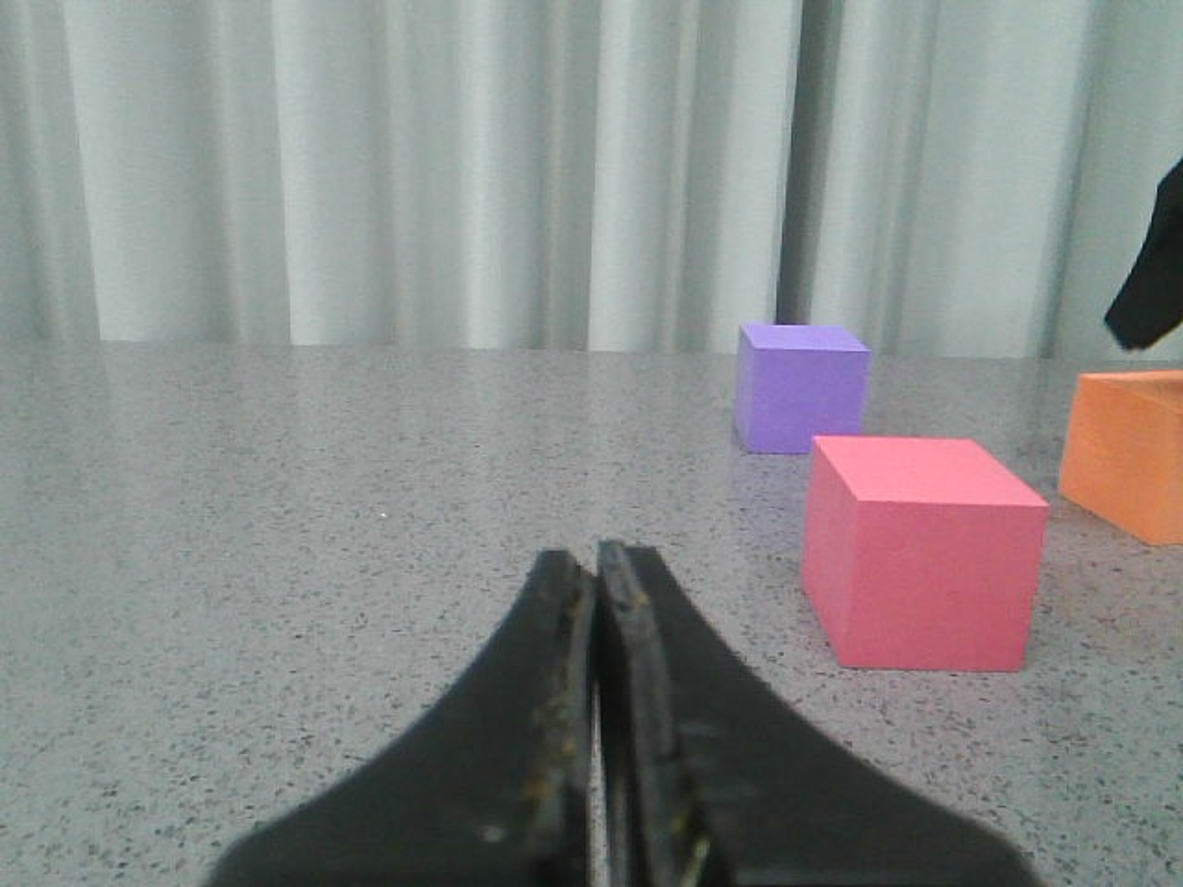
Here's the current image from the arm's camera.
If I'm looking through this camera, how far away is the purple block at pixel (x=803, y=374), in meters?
Depth: 0.479 meters.
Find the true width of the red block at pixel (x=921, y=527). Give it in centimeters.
Around 7.9 centimeters across.
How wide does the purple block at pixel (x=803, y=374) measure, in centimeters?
Somewhere near 6.9 centimeters.
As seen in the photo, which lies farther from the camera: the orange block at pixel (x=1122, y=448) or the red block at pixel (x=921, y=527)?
Farther: the orange block
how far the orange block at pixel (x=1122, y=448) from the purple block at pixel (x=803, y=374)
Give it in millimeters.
About 148 millimeters apart.
